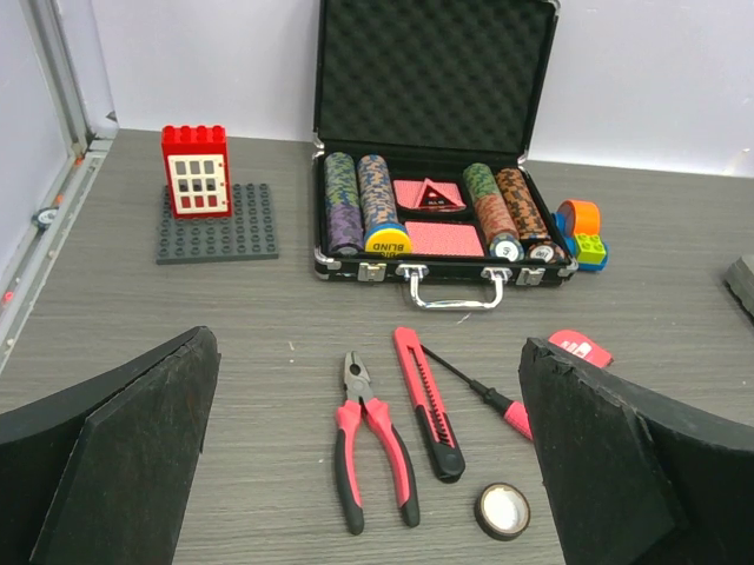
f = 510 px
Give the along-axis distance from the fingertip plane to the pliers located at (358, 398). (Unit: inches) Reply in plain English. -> The remaining forward travel before the fingers are even with the pliers located at (358, 398) is 5.1 in.
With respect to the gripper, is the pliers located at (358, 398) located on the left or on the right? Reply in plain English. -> Relative to the end effector, the pliers located at (358, 398) falls on the left.
